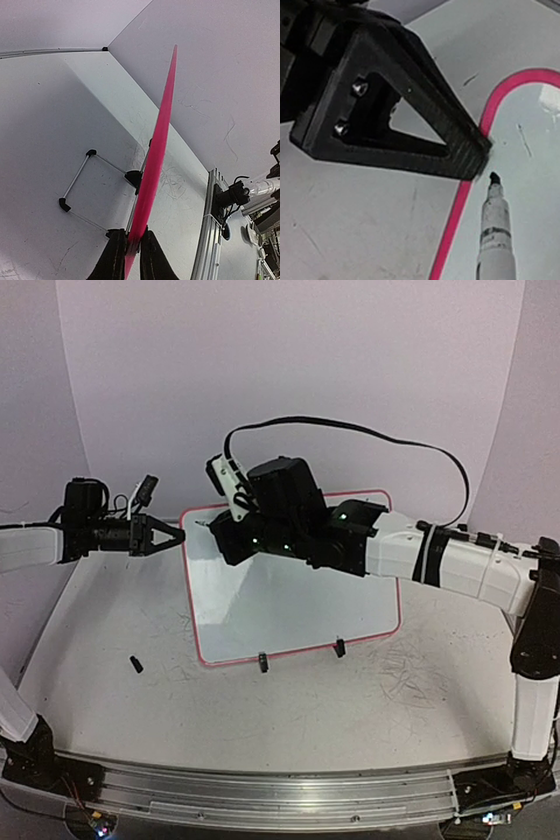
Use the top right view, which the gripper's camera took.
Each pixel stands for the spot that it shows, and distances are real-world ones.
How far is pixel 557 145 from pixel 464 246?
72mm

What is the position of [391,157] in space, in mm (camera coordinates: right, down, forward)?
(-13, 8, 205)

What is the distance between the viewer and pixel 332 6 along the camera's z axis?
191 mm

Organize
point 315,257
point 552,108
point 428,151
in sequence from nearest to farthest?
point 552,108, point 428,151, point 315,257

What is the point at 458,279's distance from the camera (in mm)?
225

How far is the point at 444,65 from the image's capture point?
583mm

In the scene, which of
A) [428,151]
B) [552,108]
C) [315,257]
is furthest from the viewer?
[315,257]

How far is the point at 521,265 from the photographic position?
0.20 meters

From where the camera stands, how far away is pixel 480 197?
21.0cm

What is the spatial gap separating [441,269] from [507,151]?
0.08 meters

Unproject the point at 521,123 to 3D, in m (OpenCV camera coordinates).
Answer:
(0.044, -0.007, 0.191)

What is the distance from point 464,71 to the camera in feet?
1.87

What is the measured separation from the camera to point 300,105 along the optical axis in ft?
0.66

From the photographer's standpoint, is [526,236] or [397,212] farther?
[397,212]

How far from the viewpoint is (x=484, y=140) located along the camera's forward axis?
201 millimetres

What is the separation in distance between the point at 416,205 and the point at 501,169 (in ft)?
0.88

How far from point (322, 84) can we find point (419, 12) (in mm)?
512

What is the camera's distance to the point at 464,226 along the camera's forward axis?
21.8 centimetres

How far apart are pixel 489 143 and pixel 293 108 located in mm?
91

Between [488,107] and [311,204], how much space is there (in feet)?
1.07

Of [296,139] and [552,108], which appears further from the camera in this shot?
[296,139]

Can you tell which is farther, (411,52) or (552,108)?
(411,52)

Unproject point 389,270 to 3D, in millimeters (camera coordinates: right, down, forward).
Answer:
(-32, 125, 420)
